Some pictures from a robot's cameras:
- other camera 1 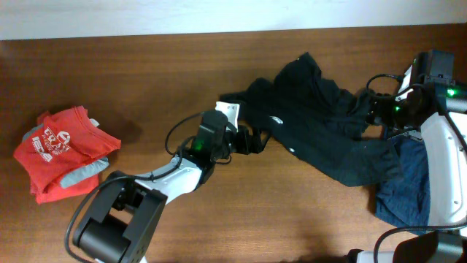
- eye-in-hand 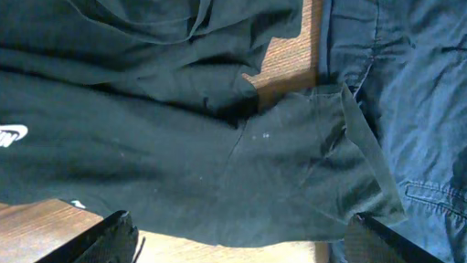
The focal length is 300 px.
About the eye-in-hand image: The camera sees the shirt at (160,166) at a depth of 30.0cm.
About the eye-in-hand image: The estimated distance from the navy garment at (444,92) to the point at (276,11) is 16.5cm.
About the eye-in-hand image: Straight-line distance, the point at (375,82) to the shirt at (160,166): 21.3cm.
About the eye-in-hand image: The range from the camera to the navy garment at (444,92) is 25.5cm.
